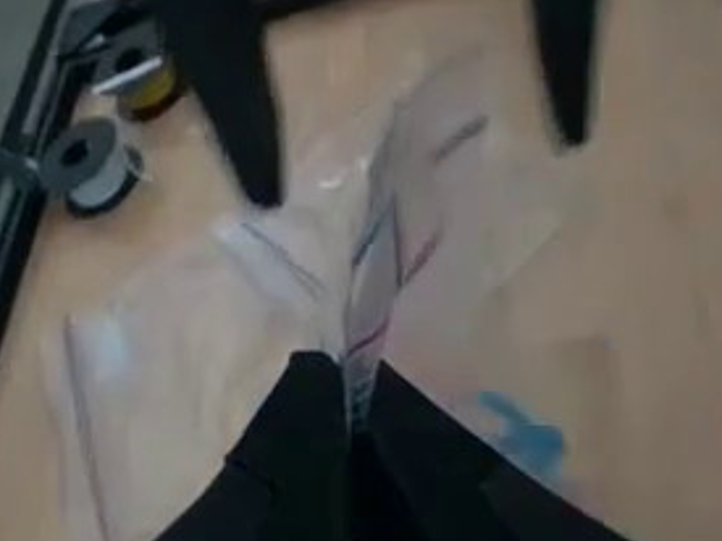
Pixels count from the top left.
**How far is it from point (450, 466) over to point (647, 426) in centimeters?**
around 32.0 cm

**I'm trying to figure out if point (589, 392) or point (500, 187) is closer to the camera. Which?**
point (589, 392)

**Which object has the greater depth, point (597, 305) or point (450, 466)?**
point (597, 305)

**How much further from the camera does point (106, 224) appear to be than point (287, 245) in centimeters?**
around 7.8 cm

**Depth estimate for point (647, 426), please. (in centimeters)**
around 37.2 cm

